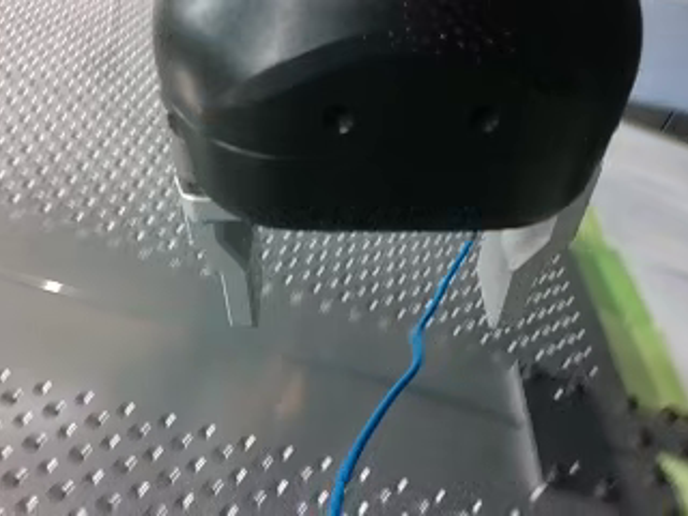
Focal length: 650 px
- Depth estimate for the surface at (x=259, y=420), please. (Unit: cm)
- 33.1 cm
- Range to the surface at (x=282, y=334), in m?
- 0.389 m
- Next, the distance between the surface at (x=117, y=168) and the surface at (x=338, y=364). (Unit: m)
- 0.227 m
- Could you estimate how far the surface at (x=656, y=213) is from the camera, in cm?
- 73.5 cm
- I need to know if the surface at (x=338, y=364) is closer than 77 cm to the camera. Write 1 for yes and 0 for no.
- 1
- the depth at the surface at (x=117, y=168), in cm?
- 47.5 cm
